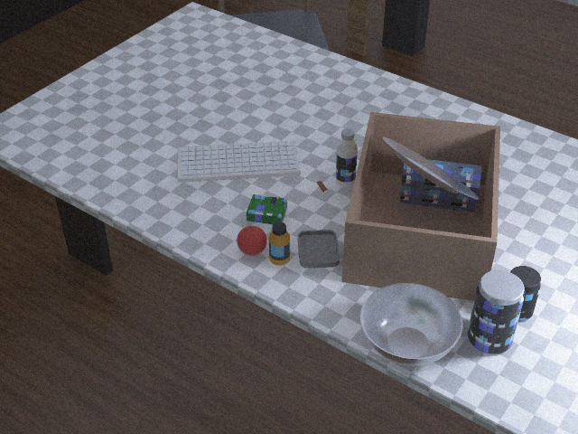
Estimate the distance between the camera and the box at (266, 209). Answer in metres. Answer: 1.96 meters.
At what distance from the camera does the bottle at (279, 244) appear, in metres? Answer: 1.82 meters.
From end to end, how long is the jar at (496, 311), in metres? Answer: 0.17 meters.
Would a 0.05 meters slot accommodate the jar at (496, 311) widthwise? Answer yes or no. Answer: No.
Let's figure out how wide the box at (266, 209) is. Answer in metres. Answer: 0.08 meters.
